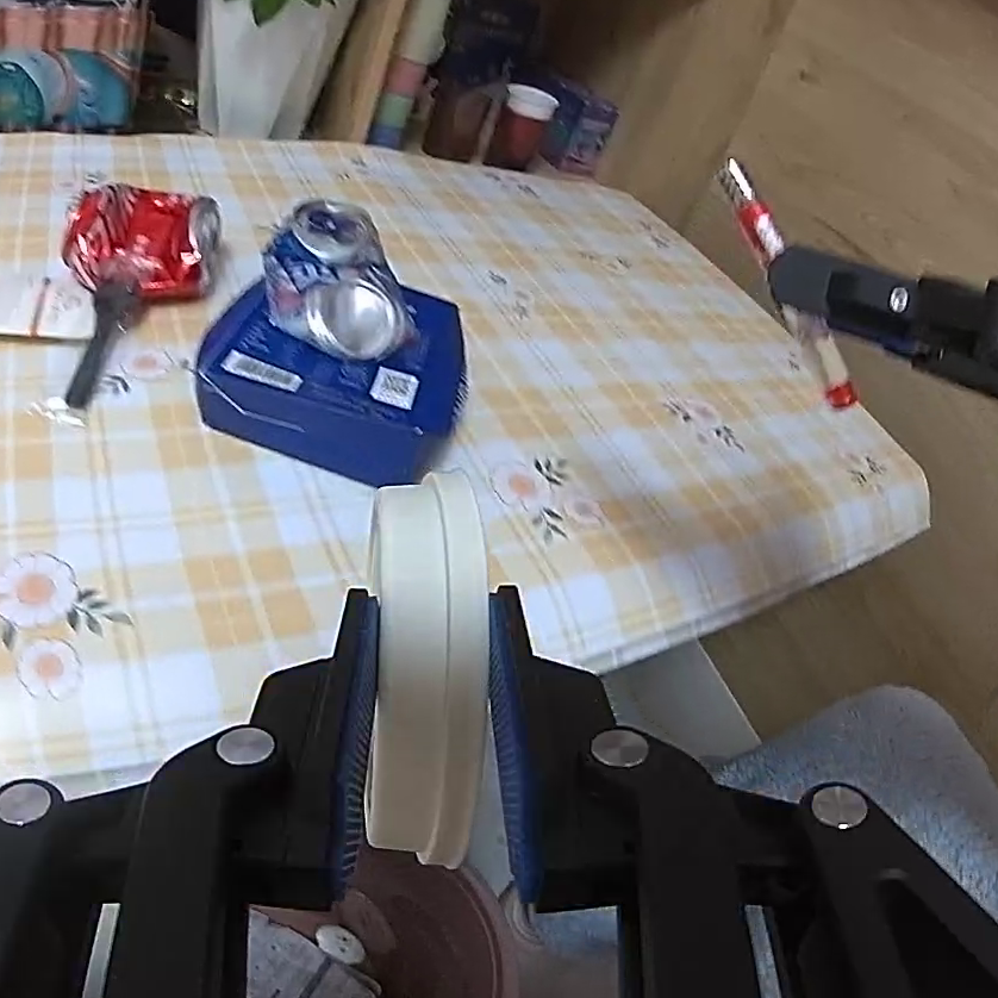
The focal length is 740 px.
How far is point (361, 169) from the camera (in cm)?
72.8
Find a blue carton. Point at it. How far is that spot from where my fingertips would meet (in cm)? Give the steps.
Where the fingertips would meet: pixel (425, 610), depth: about 13.1 cm
Blue carton: pixel (332, 391), depth: about 37.5 cm
Forward = object depth - fingertip depth = 37.5 - 13.1 = 24.4 cm
Right of the fingertips: about -4.8 cm
Down from the fingertips: about -4.9 cm
Straight-line distance = sqrt(forward^2 + right^2 + down^2) = sqrt(24.4^2 + (-4.8)^2 + (-4.9)^2) = 25.3 cm
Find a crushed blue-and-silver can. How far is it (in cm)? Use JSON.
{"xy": [332, 284], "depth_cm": 40.2}
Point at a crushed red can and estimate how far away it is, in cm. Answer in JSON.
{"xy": [148, 236], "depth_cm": 45.1}
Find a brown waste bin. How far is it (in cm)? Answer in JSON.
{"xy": [457, 974], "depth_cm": 44.8}
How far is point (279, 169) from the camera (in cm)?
67.1
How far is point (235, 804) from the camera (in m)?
0.071
